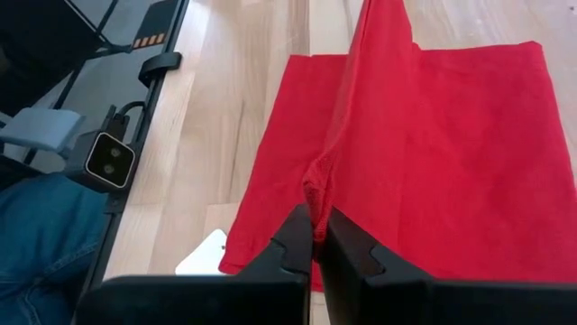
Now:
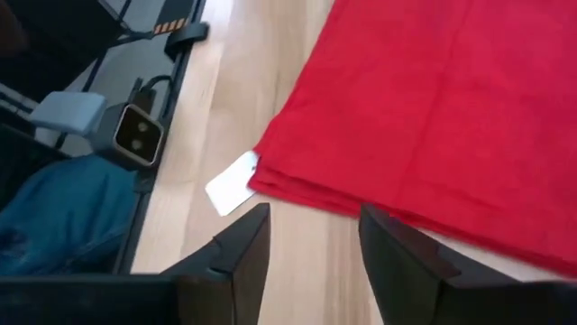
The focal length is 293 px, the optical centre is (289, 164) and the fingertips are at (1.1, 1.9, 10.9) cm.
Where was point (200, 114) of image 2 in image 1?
[171, 137]
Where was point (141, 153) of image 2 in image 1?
[112, 178]
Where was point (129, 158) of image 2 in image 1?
[100, 182]
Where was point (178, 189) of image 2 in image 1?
[147, 209]
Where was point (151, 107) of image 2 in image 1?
[124, 133]
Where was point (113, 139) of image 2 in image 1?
[85, 165]
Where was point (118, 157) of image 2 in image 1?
[89, 181]
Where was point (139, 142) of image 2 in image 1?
[111, 166]
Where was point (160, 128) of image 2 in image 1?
[132, 152]
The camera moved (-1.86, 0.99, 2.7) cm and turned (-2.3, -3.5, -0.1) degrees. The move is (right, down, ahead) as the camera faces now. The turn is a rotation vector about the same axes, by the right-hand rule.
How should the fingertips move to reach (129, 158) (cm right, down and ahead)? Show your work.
Match in image 1: (100, 182)
Lens distortion: small
With the camera's turn undone = (100, 182) rotated by (2.3, 3.5, 0.1) degrees = (125, 169)
Shift in y = 169 − 158 = 11 px
Pixels from centre = 169 − 164 = 5 px
Depth = (focal length × move down − pixels from centre × move ahead) ÷ shift = (293 × 0.99 − 5 × 2.7) ÷ 11 = (290.07 − 13.5) ÷ 11 = 276.57 ÷ 11 = 25.1 cm
Right of the camera = (x − centre x) × depth ÷ focal length = (129 − 289) × 25.1 ÷ 293 = -13.7 cm
Down from the camera = (y − centre y) × depth ÷ focal length = (158 − 164) × 25.1 ÷ 293 = -0.5 cm
Offset = (right, down, depth) − fingertips = (-13.7, -0.5, 25.1) − (1.1, 1.9, 10.9) = (-14.8, -2.4, 14.2) cm
Is that point where the fingertips would close? no
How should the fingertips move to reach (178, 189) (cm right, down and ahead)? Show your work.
Match in image 1: (147, 209)
Lens distortion: small
With the camera's turn undone = (147, 209) rotated by (2.3, 3.5, 0.1) degrees = (169, 196)
Shift in x = 169 − 178 = -9 px, too small to triangulate
Depth by eye ≈ 25.5 cm
Right of the camera = (x − centre x) × depth ÷ focal length = (178 − 289) × 25.5 ÷ 293 = -9.7 cm
Down from the camera = (y − centre y) × depth ÷ focal length = (189 − 164) × 25.5 ÷ 293 = 2.2 cm
Offset = (right, down, depth) − fingertips = (-9.7, 2.2, 25.5) − (1.1, 1.9, 10.9) = (-10.8, 0.3, 14.6) cm
Is that point where the fingertips would close? no
